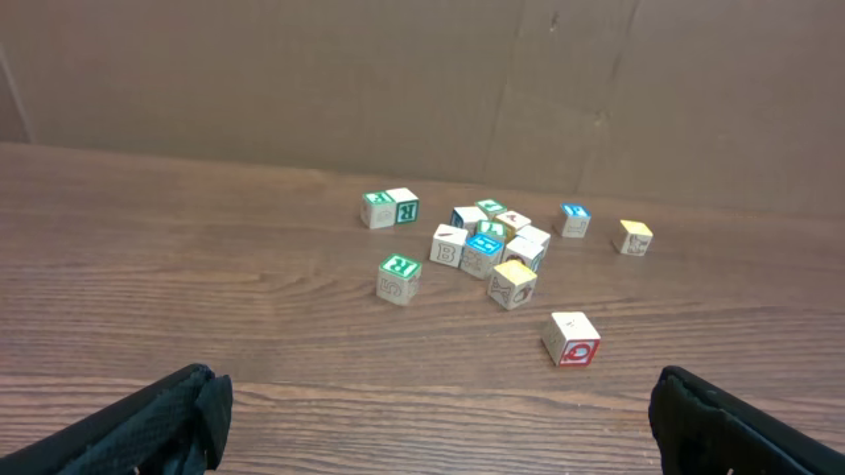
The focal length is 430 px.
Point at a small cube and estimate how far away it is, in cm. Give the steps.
Pixel: (450, 236)
Endpoints: (443, 262), (453, 227)
Span in pixels = √((453 - 443)² + (262 - 227)²) = 36 px
Real span ≈ 3.7 cm
Distance = focal length × real span / span in pixels = 430 × 3.7 / 36 = 44.2 cm
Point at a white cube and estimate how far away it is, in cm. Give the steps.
Pixel: (573, 223)
Endpoints: (571, 236), (577, 205)
Span in pixels = √((577 - 571)² + (236 - 205)²) = 32 px
Real span ≈ 3.9 cm
Distance = focal length × real span / span in pixels = 430 × 3.9 / 32 = 52.4 cm
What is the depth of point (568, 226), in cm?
52.0
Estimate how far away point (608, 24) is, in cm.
53.8
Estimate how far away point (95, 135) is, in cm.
59.3
